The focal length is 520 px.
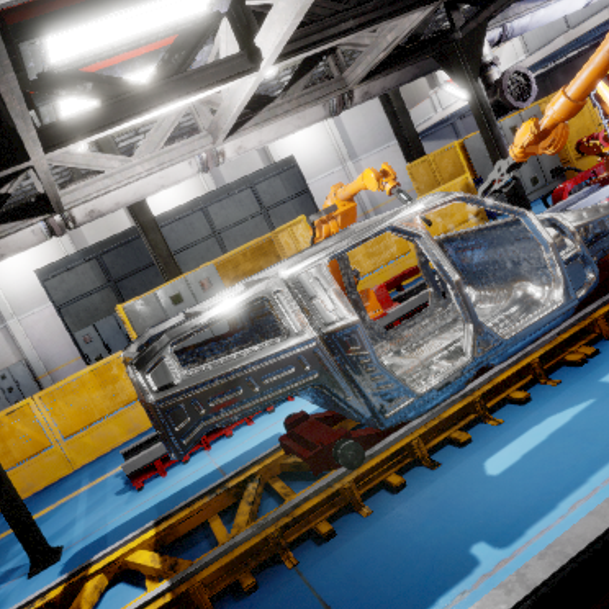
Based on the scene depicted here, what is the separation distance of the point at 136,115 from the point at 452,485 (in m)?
3.65

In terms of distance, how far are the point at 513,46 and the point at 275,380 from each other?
2476cm

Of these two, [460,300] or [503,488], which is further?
[460,300]

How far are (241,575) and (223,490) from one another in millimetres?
1198

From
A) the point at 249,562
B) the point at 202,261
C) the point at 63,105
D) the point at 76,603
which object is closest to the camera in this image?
the point at 249,562

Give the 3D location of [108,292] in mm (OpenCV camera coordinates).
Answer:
(-6610, -388, 17179)

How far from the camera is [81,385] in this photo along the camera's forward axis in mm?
8925

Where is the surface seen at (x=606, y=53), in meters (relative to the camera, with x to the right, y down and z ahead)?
(1.77, -1.47, 3.30)

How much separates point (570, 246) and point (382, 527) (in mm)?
2800

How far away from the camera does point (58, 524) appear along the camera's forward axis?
6.51 meters

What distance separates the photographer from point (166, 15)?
12.7ft

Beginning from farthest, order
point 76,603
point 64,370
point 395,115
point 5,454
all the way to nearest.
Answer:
1. point 64,370
2. point 395,115
3. point 5,454
4. point 76,603

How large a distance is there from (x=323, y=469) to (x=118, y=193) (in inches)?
157

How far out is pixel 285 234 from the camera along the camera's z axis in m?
11.9

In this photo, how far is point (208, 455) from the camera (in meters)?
6.49

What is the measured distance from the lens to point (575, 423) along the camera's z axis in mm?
3819

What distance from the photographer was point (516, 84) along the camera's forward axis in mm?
7886

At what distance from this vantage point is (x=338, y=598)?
10.2 ft

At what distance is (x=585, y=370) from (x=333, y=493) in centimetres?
232

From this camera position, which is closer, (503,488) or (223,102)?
(503,488)

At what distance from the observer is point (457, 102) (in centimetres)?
2751

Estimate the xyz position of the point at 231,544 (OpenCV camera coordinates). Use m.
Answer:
(-0.53, 1.74, 3.68)

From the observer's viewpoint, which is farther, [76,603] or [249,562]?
[76,603]
